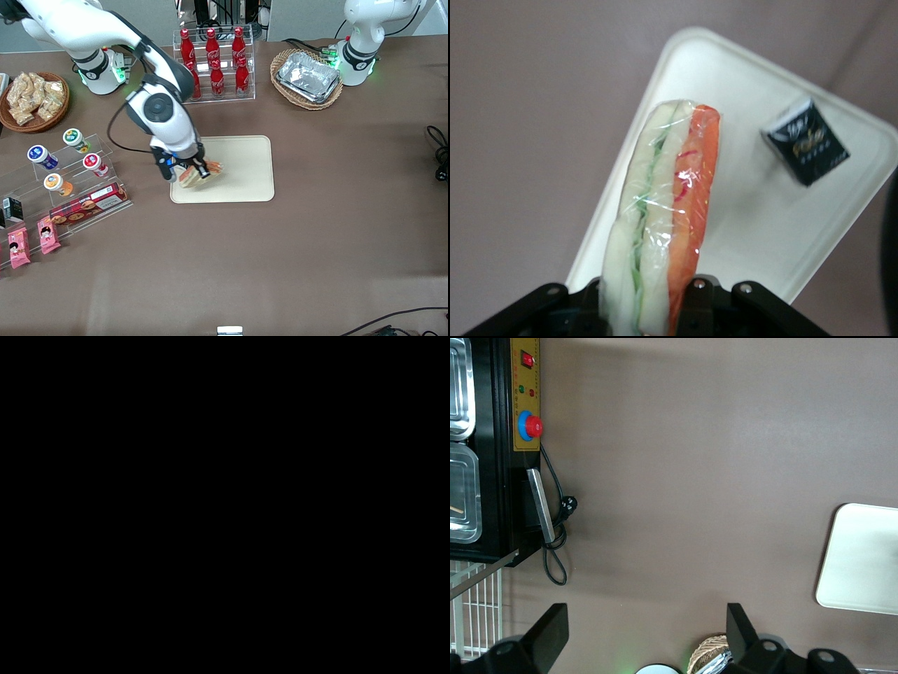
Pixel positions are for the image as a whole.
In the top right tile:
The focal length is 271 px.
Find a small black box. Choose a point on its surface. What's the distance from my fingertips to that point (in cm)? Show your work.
Where the fingertips would meet: at (660, 261), depth ≈ 15.5 cm
Small black box: at (805, 141), depth ≈ 25.7 cm
Forward = object depth - fingertip depth = 25.7 - 15.5 = 10.2 cm
Right of the fingertips ≈ 13.3 cm
Down from the fingertips ≈ -8.0 cm
Total distance = √(forward² + right² + down²) = √(10.2² + 13.3² + (-8.0)²) = 18.6 cm
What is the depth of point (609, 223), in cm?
32.6
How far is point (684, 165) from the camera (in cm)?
14.3
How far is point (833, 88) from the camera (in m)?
0.27
